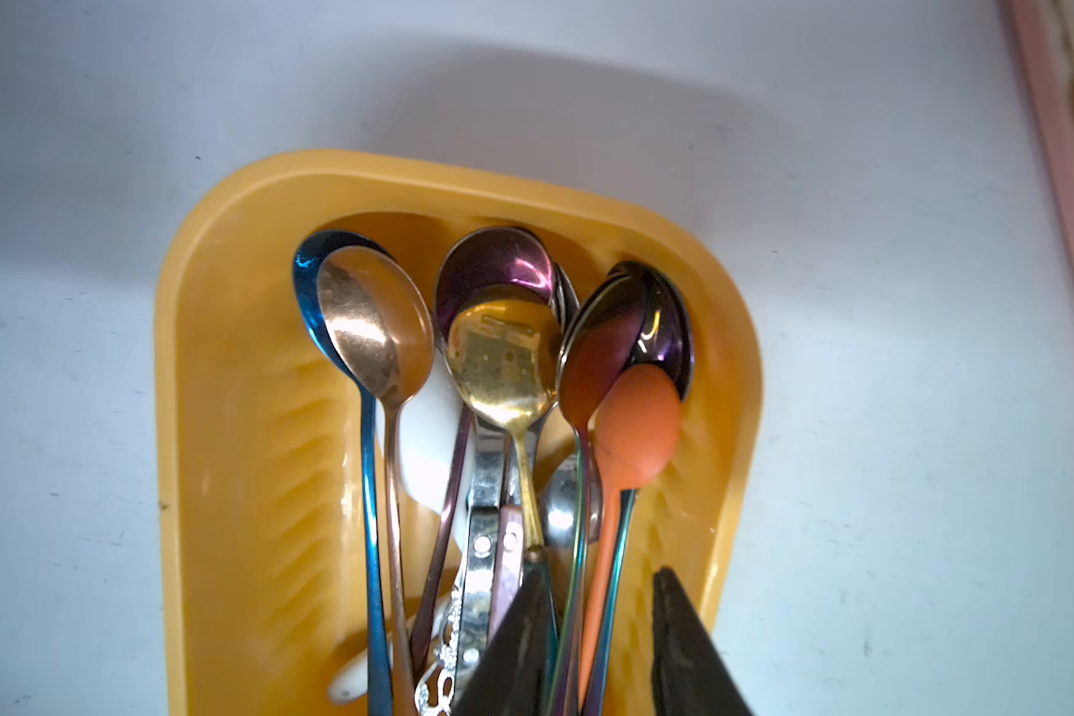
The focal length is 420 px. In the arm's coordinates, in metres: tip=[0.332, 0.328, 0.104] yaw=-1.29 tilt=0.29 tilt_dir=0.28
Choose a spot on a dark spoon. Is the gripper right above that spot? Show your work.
Dark spoon: at (662, 317)
Where the gripper would land: (594, 479)
Error right in the image ≈ 0.022 m
Error up in the image ≈ 0.054 m
Image right, in the arm's axes = (cos(yaw), sin(yaw)) = (cos(-1.29), sin(-1.29)) = (0.277, -0.961)
Image up, in the arm's axes = (-sin(yaw), cos(yaw)) = (0.961, 0.277)
Move = error right × image right + error up × image up = 0.022 × (0.277, -0.961) + 0.054 × (0.961, 0.277) = (0.058, -0.006) m
New position = tip + move = (0.332, 0.328) + (0.058, -0.006) = (0.390, 0.322) m
Length of the move = √(0.058² + (-0.006)²) = 0.058 m
Lined up (within 0.02 m)? 0.058 ≥ 0.02, so no
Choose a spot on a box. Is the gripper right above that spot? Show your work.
Box: at (193, 370)
Where the gripper would land: (594, 479)
Error right in the image ≈ -0.105 m
Error up in the image ≈ 0.043 m
Image right, in the arm's axes = (cos(yaw), sin(yaw)) = (cos(-1.29), sin(-1.29)) = (0.277, -0.961)
Image up, in the arm's axes = (-sin(yaw), cos(yaw)) = (0.961, 0.277)
Move = error right × image right + error up × image up = -0.105 × (0.277, -0.961) + 0.043 × (0.961, 0.277) = (0.012, 0.113) m
New position = tip + move = (0.332, 0.328) + (0.012, 0.113) = (0.344, 0.441) m
Length of the move = √(0.012² + 0.113²) = 0.114 m
Lined up (within 0.02 m)? 0.114 ≥ 0.02, so no
